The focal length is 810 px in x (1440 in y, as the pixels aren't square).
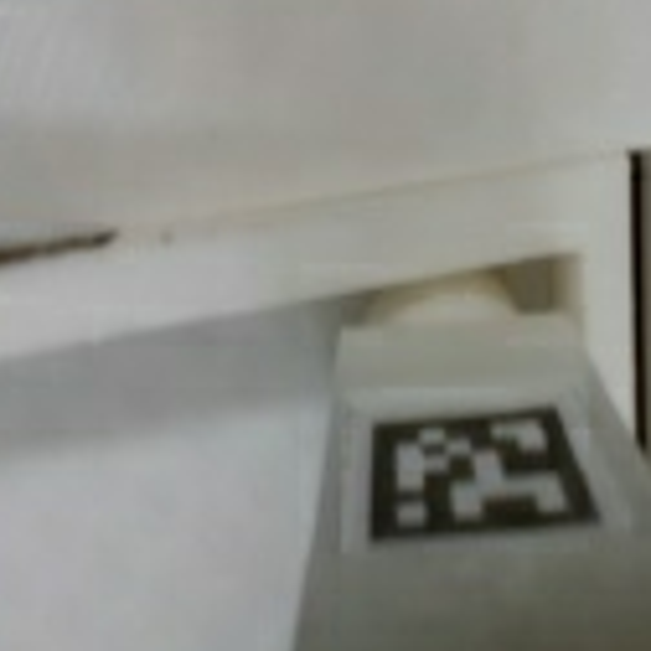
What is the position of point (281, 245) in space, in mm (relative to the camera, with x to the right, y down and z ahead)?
(-6, -6, 113)

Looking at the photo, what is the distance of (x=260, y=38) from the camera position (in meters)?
0.110

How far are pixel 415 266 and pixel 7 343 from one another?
0.058m

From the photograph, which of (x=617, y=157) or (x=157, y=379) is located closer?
(x=617, y=157)

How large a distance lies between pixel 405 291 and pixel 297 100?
0.020 metres

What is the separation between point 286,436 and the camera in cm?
14.4

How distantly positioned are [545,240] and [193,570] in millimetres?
75

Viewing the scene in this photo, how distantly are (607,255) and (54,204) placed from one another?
7.5 cm

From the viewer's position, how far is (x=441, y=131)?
0.108 meters

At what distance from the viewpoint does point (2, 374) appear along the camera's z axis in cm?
15.1

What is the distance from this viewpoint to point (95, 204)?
0.384ft

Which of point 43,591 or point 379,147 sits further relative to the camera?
point 43,591

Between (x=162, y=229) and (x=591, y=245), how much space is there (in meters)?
0.058

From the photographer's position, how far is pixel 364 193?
4.35 inches

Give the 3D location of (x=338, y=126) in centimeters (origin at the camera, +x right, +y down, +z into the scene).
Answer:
(0.2, -1.5, 11.0)

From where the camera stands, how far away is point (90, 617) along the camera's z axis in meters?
0.155

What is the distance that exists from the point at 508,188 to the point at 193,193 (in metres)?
0.043

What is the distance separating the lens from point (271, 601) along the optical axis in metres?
0.149

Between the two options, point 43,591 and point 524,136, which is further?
point 43,591

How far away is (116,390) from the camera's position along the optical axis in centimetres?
14.8

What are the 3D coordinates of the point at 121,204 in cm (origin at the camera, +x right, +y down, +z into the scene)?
(-2.8, -0.9, 11.6)
